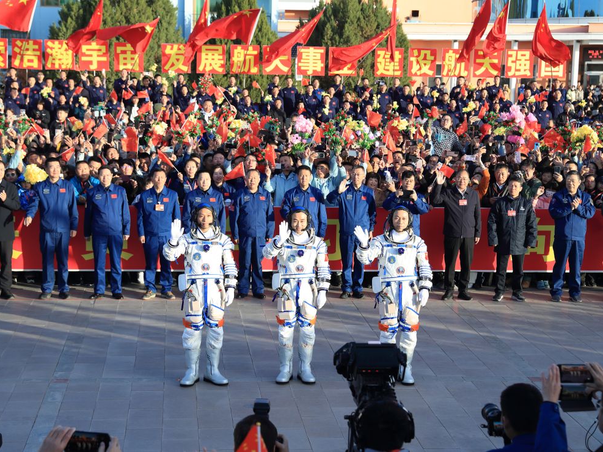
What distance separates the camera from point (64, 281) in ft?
38.3

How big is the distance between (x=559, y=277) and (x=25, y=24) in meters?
12.4

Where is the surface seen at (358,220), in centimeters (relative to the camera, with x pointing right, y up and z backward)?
(80, 8, -1182)

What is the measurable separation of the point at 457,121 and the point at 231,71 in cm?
675

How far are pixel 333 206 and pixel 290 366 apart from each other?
4.38m

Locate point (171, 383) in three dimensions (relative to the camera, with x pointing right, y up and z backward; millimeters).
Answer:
(-1301, -1579, -8330)

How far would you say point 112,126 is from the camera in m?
17.2

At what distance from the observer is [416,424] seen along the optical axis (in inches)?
289

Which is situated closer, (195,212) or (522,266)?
(195,212)

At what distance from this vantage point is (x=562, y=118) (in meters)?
23.1

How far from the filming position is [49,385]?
8.14 m

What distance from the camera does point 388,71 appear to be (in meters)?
24.8

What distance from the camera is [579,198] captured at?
11803mm

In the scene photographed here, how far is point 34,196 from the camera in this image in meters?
11.5

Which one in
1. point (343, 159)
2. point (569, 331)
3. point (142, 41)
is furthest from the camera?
point (142, 41)

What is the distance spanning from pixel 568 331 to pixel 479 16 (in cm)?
1279

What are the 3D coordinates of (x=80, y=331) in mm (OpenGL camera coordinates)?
(-2687, -1281, -10104)

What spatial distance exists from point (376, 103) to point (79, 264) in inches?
467

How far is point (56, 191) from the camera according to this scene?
11.4 meters

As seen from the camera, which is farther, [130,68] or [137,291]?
[130,68]

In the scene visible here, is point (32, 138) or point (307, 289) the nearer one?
point (307, 289)

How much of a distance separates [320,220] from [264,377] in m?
3.61

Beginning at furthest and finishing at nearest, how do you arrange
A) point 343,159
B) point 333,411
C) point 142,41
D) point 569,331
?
point 142,41 > point 343,159 > point 569,331 > point 333,411
